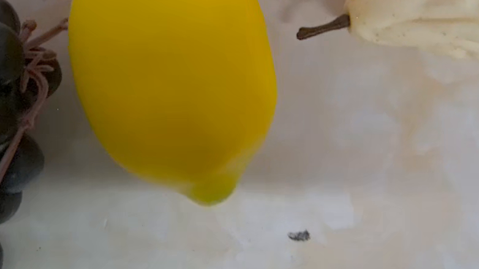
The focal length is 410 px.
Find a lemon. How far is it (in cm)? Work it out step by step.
Location: (167, 31)
Edges: (74, 79), (268, 41)
Apparent size = sqrt((268 - 74)**2 + (79 - 41)**2) = 198 px
True size ~ 5.7 cm
Distance from the camera = focal length * true size / apparent size = 410 * 5.7 / 198 = 11.8 cm
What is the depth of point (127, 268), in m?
0.159
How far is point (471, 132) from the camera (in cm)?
17.2
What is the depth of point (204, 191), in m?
0.123
